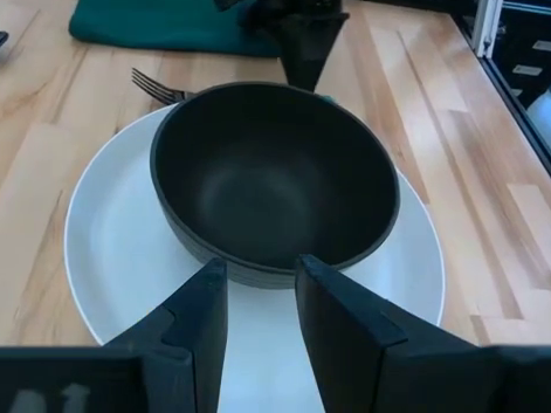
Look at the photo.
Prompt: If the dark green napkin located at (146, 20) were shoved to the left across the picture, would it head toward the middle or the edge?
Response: the edge

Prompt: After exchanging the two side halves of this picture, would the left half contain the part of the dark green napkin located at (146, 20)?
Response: no

